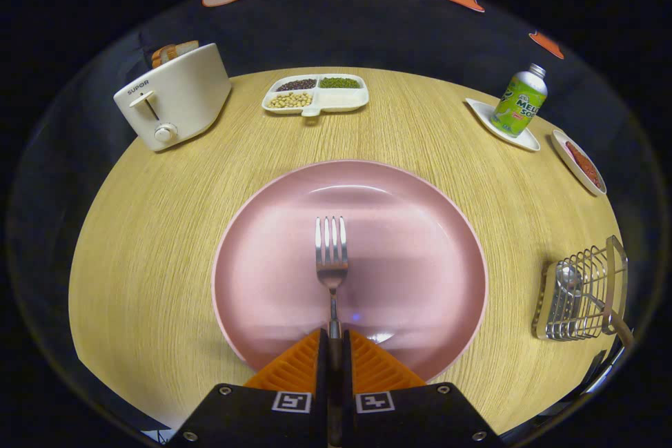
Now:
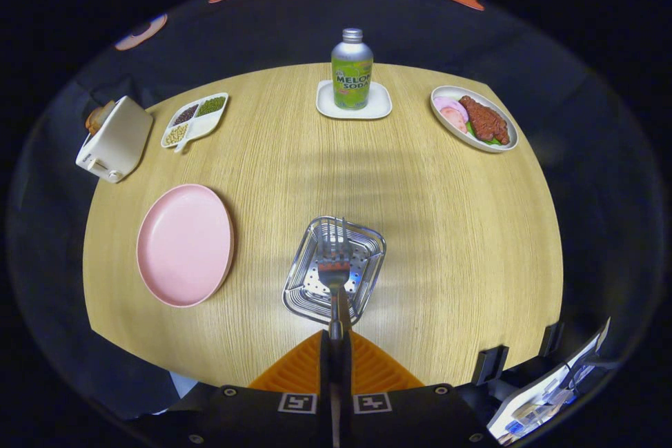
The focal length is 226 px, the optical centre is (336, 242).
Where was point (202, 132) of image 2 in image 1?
[342, 106]
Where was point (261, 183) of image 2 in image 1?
[469, 192]
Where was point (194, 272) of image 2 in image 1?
[380, 330]
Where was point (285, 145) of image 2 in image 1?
[475, 154]
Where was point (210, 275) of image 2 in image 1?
[420, 334]
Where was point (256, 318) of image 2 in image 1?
[478, 387]
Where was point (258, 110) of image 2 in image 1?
[412, 105]
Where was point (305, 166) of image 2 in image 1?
[505, 183]
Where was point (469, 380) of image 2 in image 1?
out of view
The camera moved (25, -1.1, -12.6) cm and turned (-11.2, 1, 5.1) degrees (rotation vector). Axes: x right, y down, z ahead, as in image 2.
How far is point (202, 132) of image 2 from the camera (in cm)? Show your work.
Same point in image 1: (342, 106)
Lens distortion: too large to triangulate
Estimated depth: about 33.7 cm
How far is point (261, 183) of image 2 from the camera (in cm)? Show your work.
Same point in image 1: (469, 192)
Lens distortion: too large to triangulate
Estimated depth: about 32.3 cm
